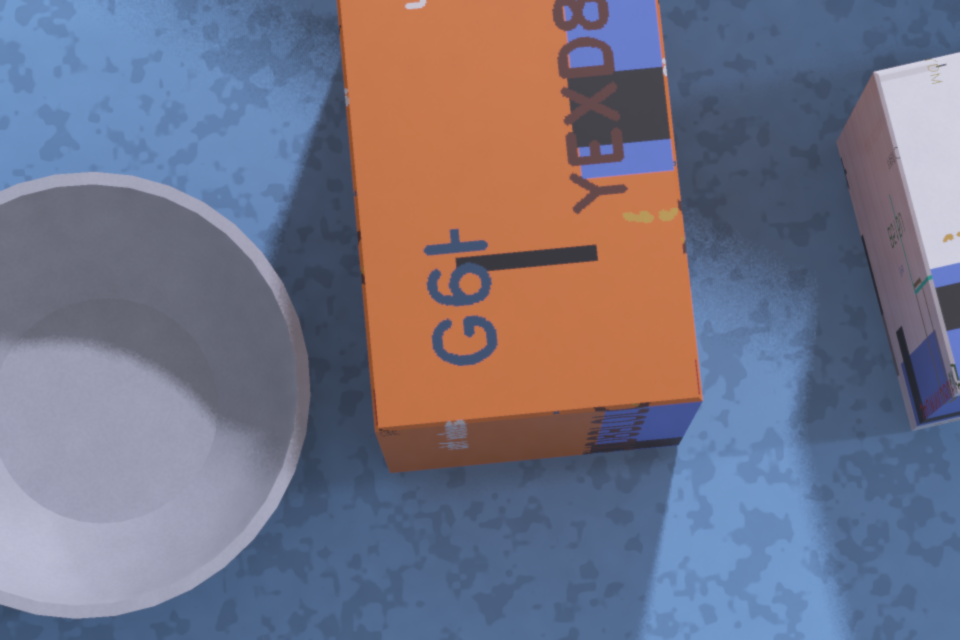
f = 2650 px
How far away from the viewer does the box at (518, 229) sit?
I'd say 57.2 cm.
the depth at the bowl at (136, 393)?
It's 64.4 cm away.
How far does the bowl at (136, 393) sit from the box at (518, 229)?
It comes to 12.2 cm.
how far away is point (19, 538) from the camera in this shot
Depth: 63.1 cm.
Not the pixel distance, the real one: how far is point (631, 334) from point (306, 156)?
About 12.5 cm, straight-line.
